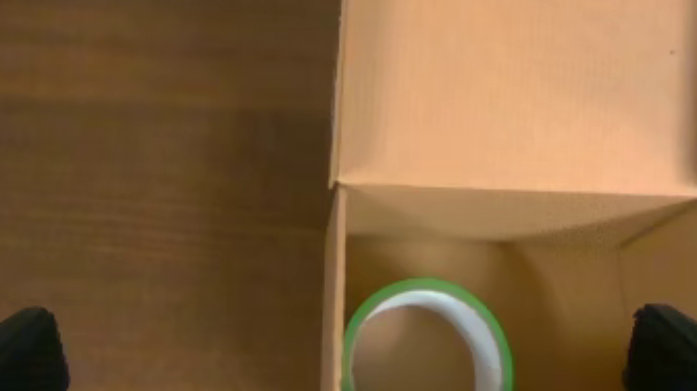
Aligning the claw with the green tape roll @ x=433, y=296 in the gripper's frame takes 0.043 m to the right and 0.183 m down.
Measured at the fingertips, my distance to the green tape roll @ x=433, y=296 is 0.283 m.
